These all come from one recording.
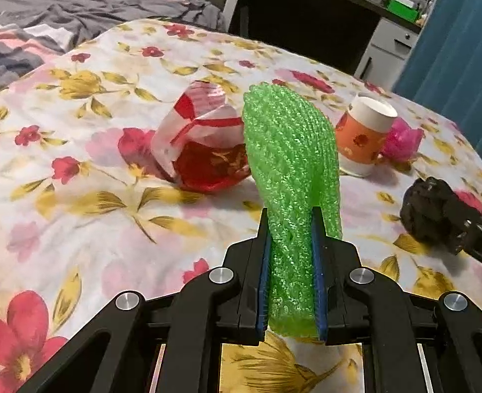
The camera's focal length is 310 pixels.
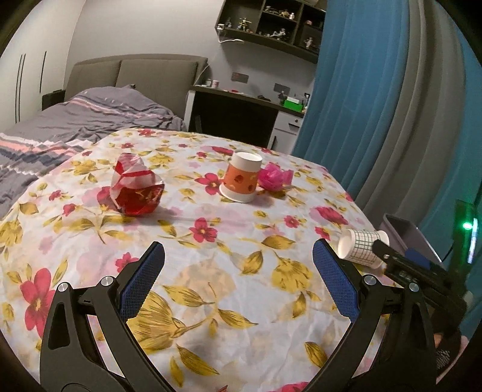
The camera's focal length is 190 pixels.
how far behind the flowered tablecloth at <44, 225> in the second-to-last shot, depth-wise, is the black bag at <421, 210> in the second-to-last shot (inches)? by 2.7 in
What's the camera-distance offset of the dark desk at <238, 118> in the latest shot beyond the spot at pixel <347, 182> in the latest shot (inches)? I'd say 31.8 in.
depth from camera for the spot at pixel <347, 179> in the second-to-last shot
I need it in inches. 12.6 in, roughly.
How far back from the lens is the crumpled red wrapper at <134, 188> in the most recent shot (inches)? The depth is 8.2 in.
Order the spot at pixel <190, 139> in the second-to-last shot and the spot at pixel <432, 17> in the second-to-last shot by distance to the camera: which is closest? The spot at pixel <190, 139> in the second-to-last shot is nearer the lens.
